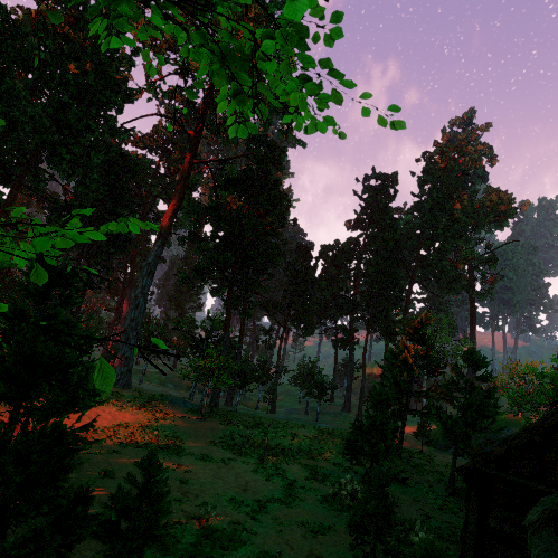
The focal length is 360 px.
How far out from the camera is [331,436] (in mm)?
30098

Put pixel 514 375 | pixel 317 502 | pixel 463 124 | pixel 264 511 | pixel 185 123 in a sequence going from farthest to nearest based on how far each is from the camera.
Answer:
pixel 463 124, pixel 185 123, pixel 514 375, pixel 317 502, pixel 264 511

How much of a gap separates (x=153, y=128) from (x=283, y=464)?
50.6 m

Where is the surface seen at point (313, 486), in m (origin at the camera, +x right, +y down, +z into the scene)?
(1.93, 11.51, 18.65)

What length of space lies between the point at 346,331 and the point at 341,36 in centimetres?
4594

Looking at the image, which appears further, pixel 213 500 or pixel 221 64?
pixel 213 500

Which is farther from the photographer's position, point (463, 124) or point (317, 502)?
point (463, 124)

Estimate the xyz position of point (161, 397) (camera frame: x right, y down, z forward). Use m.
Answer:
(-9.94, 10.27, 30.40)

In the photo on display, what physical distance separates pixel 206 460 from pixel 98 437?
672 cm

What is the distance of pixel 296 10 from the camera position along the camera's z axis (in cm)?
270

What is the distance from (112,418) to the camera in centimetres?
2398

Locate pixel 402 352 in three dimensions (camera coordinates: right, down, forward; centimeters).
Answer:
(951, 578, 2658)

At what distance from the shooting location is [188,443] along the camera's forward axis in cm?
2319

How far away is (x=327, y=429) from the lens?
33.9 m

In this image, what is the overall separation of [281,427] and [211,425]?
250 inches

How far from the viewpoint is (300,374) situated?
159 feet

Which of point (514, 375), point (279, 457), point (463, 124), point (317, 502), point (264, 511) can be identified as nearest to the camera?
point (264, 511)

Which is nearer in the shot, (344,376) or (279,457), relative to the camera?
(279,457)

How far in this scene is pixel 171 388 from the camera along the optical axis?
157ft

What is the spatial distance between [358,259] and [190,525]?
141 feet

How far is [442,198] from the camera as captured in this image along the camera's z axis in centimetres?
4938

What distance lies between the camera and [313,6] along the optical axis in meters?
4.10

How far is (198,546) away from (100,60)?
136 ft
